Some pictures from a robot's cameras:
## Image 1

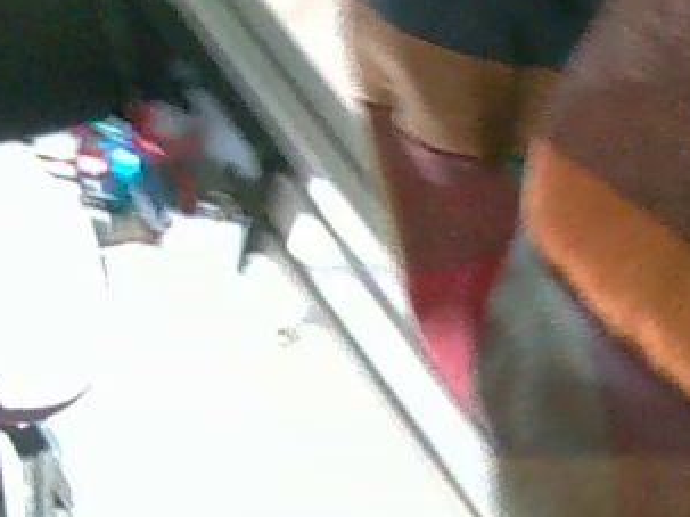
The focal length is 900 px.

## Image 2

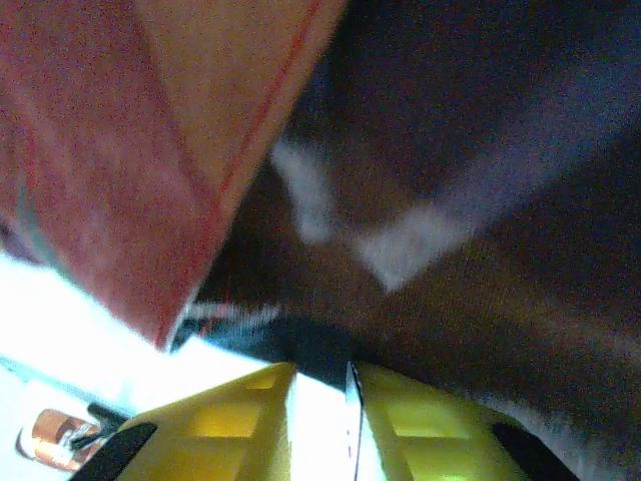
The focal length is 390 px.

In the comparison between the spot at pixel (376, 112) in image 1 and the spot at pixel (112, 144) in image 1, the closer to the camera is the spot at pixel (376, 112) in image 1.
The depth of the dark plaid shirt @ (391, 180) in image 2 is 6.6 centimeters.
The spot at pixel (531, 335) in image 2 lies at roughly 7.2 centimeters from the camera.
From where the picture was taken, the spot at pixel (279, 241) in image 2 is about 8.3 centimeters away.
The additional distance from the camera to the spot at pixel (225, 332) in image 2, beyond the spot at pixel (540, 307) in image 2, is 3.8 centimeters.
